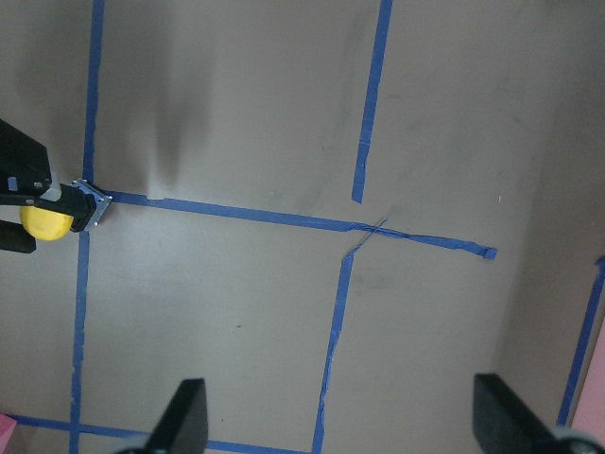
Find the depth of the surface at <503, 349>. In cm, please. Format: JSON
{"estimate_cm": 42.5}
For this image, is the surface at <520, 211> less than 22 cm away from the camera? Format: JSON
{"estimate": false}
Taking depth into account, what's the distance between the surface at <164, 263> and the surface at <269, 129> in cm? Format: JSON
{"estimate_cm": 16.0}
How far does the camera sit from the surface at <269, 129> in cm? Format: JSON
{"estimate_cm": 39.3}
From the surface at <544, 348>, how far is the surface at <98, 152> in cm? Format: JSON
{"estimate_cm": 45.8}
